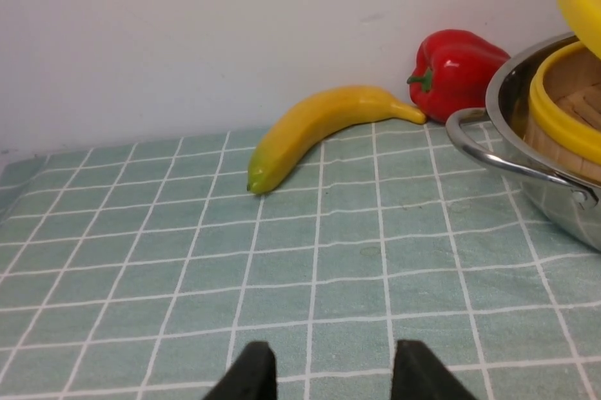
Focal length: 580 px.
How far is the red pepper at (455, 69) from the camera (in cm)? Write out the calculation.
Real size ≈ 7.6 cm
Endpoints: (430, 117), (474, 34)
Apparent size = √((474 - 430)² + (117 - 34)²) = 94 px
Depth = focal length × real size / apparent size = 580 × 7.6 / 94 = 46.9 cm
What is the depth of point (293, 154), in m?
0.482
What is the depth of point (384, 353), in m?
0.320
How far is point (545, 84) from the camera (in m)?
0.377
